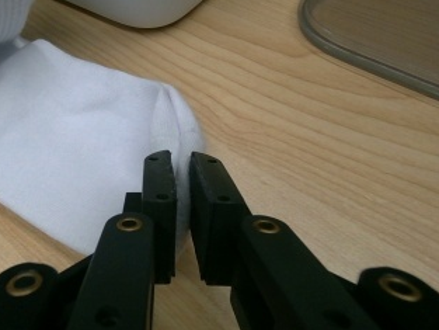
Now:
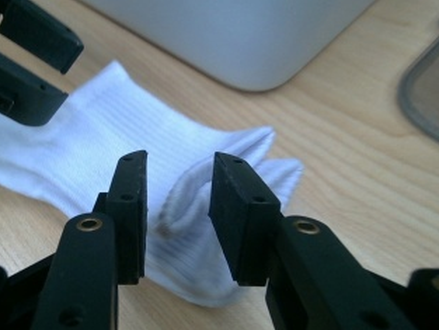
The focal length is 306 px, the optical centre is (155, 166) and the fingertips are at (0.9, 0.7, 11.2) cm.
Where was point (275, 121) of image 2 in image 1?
[175, 55]
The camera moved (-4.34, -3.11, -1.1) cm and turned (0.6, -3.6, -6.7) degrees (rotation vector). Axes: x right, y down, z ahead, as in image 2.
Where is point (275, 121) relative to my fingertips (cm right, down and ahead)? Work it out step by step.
Match in image 1: (175, 55)
Lens distortion: small
With the camera's turn undone = (175, 55) rotated by (-0.6, 3.6, 6.7) degrees = (207, 62)
Shift in x = 207 - 275 = -68 px
Pixels from centre = 207 - 155 = 52 px
Depth = (focal length * move right - pixels from centre * move ahead) / shift = (306 * (-4.34) - 52 * (-1.1)) / (-68) = (-1328.04 - (-57.2)) / (-68) = -1270.84 / (-68) = 18.7 cm
Right of the camera = (x - centre x) * depth / focal length = (275 - 155) * 18.7 / 306 = 7.3 cm
Down from the camera = (y - centre y) * depth / focal length = (121 - 166) * 18.7 / 306 = -2.8 cm
Offset = (right, down, depth) - fingertips = (7.3, -2.8, 18.7) - (0.9, 0.7, 11.2) = (6.4, -3.5, 7.5) cm
Between the fingers? no
